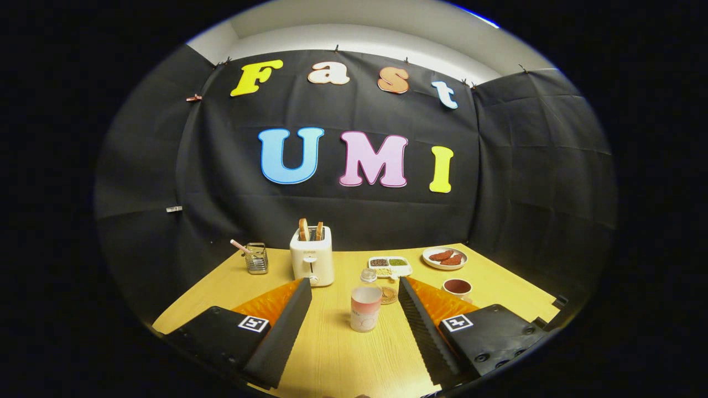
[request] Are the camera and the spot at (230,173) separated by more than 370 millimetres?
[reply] yep
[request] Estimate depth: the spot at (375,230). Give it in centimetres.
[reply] 91.2 centimetres
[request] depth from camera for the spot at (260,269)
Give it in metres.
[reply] 0.517 metres
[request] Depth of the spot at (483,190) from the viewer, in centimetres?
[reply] 103.4 centimetres
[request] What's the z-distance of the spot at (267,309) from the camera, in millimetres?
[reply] 87 millimetres
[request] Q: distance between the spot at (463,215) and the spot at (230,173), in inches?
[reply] 54.4 inches
